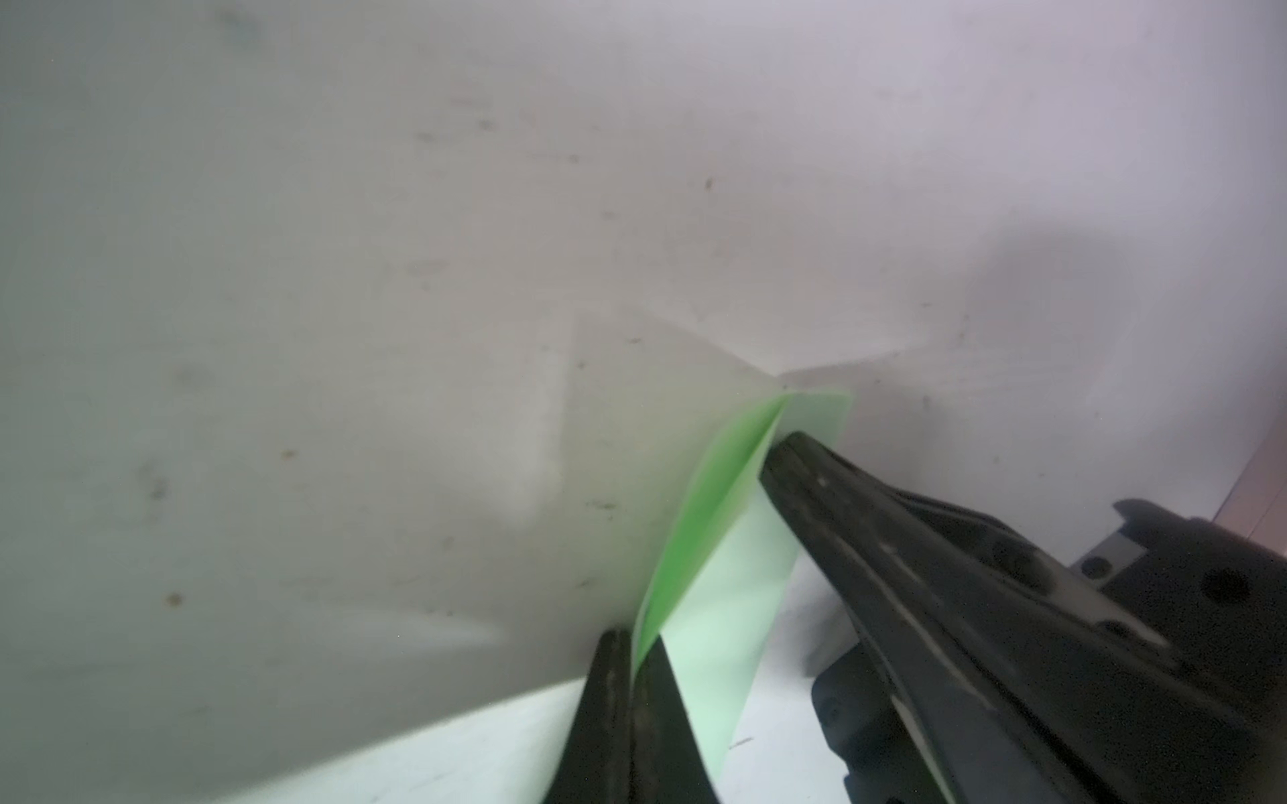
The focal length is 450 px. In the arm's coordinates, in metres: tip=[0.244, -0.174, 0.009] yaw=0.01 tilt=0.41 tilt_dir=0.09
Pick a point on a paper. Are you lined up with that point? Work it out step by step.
Paper: pixel (724, 627)
Where the gripper would land: (629, 634)
Error right in the image: about 0.025 m
Error up in the image: about -0.008 m
Image right, in the arm's axes = (cos(yaw), sin(yaw)) = (cos(0.01), sin(0.01)) = (1.000, 0.010)
Image up, in the arm's axes = (-sin(yaw), cos(yaw)) = (-0.010, 1.000)
Move = error right * image right + error up * image up = 0.025 * (1.000, 0.010) + (-0.008) * (-0.010, 1.000) = (0.025, -0.008) m
Target = tip + move = (0.244, -0.174) + (0.025, -0.008) = (0.269, -0.182) m
Length of the move = sqrt(0.025^2 + (-0.008)^2) = 0.026 m
Lined up (within 0.02 m)? 0.026 >= 0.02, so no
